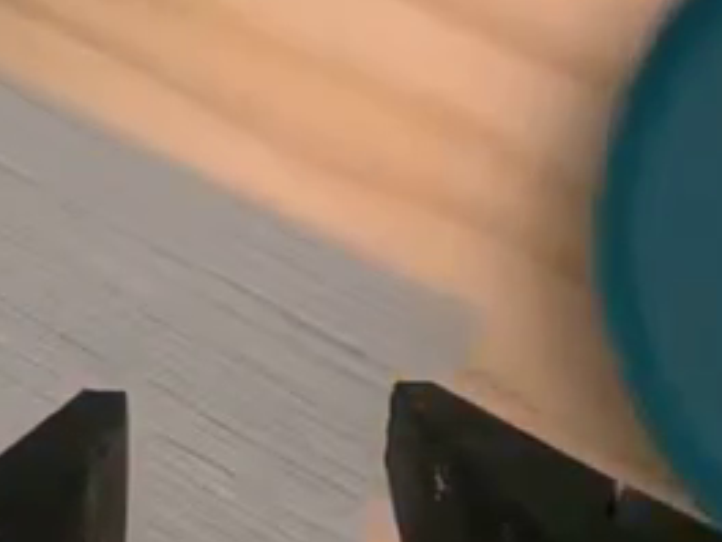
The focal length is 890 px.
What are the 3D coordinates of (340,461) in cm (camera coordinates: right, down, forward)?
(-0.7, 5.3, 25.5)

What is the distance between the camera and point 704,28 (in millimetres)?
249

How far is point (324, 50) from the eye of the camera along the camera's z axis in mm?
260

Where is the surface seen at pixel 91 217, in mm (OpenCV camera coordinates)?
(-79, -16, 255)

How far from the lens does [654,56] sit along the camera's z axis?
24.6cm

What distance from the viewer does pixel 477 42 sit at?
262 mm

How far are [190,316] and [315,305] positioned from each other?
0.119ft

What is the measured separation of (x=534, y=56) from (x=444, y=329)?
80 mm

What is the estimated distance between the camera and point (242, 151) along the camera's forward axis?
258mm

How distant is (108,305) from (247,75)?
78 mm

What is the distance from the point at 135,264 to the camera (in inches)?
10.02

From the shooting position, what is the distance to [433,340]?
257 mm

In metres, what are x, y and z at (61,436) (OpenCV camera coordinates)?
(-0.029, 0.016, 0.084)

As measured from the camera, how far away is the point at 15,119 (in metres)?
0.255

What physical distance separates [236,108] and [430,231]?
0.066m

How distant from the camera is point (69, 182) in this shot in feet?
0.836

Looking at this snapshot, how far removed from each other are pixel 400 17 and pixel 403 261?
0.070 m
